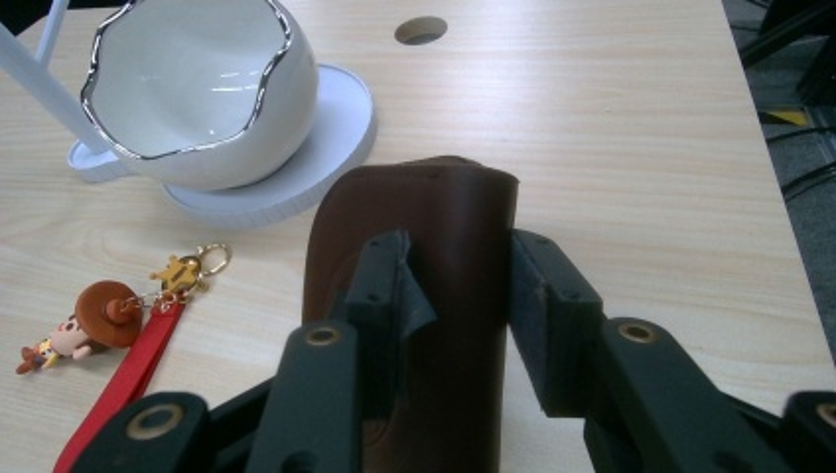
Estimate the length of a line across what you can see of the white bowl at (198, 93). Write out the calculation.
Physical span ≈ 13.2 cm
Opposite edges: (81, 94), (316, 94)
Apparent span = 316 − 81 = 235 px
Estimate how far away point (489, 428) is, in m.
0.094
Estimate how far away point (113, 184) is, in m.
0.338
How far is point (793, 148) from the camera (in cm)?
98.7
